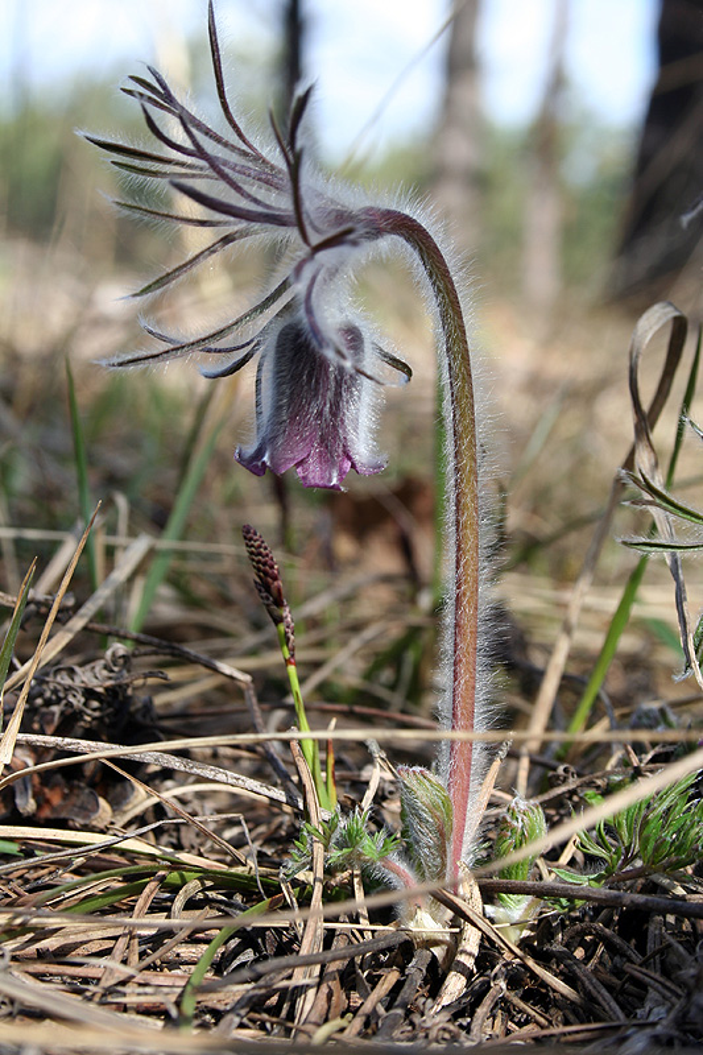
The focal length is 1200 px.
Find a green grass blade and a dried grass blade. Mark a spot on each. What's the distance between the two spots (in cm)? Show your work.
Green grass blade: at (82, 470), depth ≈ 25.7 cm
Dried grass blade: at (603, 528), depth ≈ 25.1 cm
Difference across the image ≈ 11.1 cm
Depth difference = 25.7 - 25.1 = 0.6 cm
Straight-line distance = sqrt(difference across the image^2 + depth difference^2) = sqrt(11.1^2 + 0.6^2) = 11.1 cm
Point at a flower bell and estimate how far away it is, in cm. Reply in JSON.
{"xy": [313, 409], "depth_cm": 19.7}
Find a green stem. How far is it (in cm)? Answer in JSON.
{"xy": [302, 719], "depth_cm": 19.8}
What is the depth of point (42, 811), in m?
0.213
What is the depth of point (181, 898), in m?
0.192
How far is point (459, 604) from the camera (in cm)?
19.7
